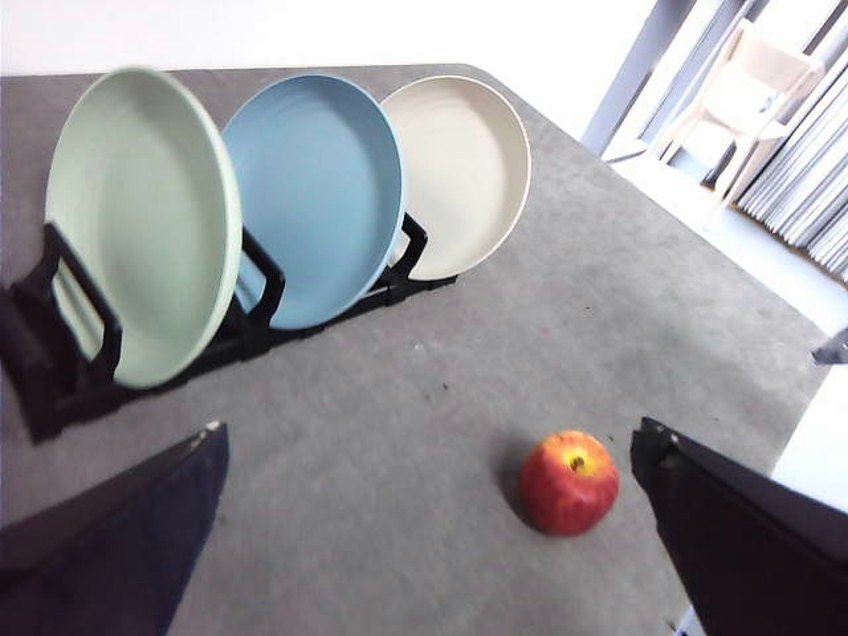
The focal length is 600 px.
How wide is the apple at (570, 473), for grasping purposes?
0.076 m.
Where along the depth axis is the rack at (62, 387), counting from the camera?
0.385 m.
